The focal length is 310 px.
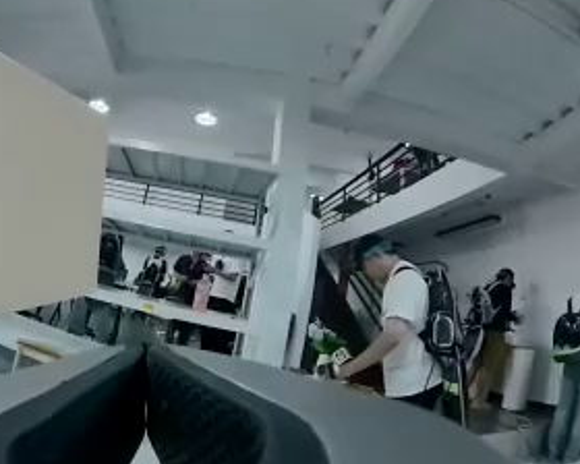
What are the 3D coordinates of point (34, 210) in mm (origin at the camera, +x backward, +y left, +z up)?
(-242, 252, 16)

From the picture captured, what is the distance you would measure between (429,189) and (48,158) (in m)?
4.849

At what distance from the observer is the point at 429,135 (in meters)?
3.003

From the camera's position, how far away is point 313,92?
106.04 inches

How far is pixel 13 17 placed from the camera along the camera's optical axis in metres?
1.481

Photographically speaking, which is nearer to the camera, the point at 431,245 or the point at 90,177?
the point at 90,177

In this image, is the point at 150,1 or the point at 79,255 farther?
the point at 150,1

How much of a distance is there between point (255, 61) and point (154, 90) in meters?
0.907

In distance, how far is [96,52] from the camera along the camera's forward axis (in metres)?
2.067

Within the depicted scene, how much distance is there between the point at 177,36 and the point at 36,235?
247.4 cm

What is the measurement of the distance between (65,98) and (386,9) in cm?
230.2

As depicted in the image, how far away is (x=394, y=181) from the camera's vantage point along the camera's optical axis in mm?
5559

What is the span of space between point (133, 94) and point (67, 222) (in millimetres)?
2535

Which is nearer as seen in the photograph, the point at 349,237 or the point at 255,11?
the point at 255,11

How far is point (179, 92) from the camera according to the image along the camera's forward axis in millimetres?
2372

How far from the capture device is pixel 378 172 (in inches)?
224.97

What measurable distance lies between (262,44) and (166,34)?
76.9cm

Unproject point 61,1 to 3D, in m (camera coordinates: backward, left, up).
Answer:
(-1.482, 1.515, 1.733)

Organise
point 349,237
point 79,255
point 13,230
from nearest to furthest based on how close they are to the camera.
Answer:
point 13,230
point 79,255
point 349,237

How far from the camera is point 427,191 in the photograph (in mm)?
4590

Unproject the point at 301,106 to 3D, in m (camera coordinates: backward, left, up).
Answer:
(-2.575, -0.138, 1.019)

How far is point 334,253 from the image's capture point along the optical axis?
6.943 m

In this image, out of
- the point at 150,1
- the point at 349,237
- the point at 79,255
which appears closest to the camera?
the point at 79,255
